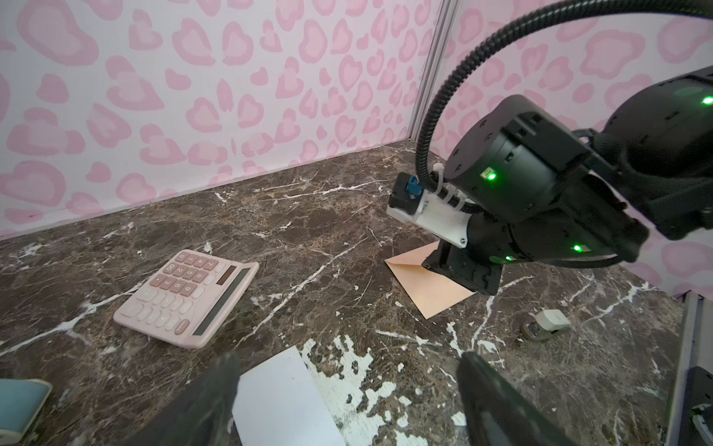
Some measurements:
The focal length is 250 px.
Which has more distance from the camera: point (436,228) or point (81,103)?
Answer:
point (81,103)
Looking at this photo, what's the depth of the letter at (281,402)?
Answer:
27.5 cm
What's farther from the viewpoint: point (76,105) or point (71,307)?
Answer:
point (76,105)
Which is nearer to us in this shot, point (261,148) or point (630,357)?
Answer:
point (630,357)
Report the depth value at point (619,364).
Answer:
36.0 cm
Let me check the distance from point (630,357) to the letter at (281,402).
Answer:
50.2 cm
